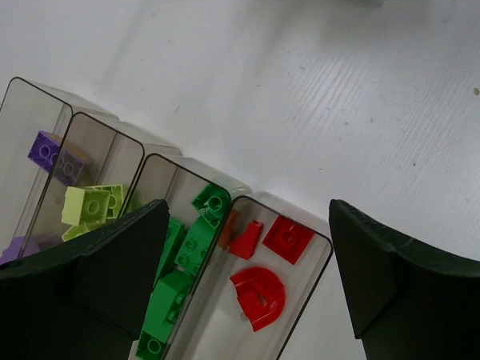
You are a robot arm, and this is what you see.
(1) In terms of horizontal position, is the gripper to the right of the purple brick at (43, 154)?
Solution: yes
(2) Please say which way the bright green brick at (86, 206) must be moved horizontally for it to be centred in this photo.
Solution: right
